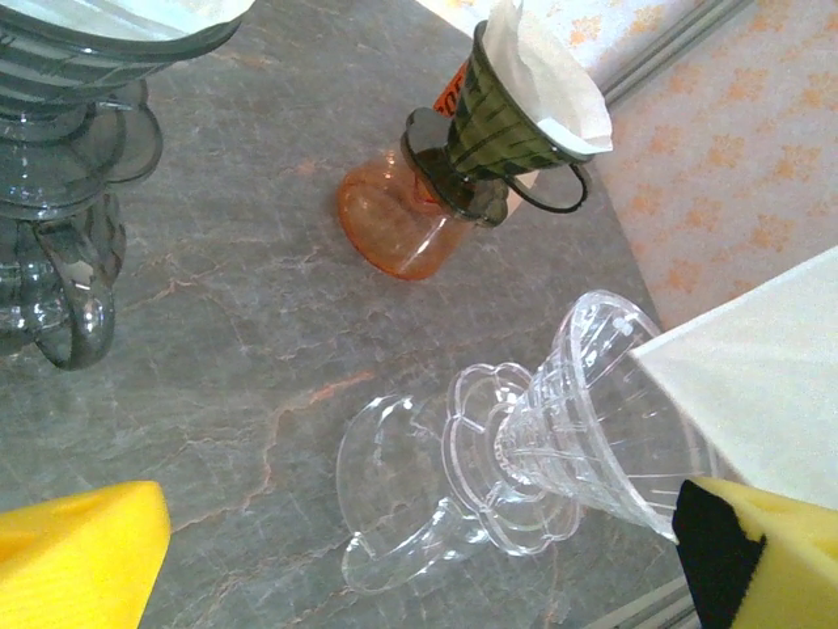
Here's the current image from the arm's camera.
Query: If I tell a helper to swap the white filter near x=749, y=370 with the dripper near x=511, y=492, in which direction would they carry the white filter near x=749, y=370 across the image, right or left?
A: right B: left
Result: B
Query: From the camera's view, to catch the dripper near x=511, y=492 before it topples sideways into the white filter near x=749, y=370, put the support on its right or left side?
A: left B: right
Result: B
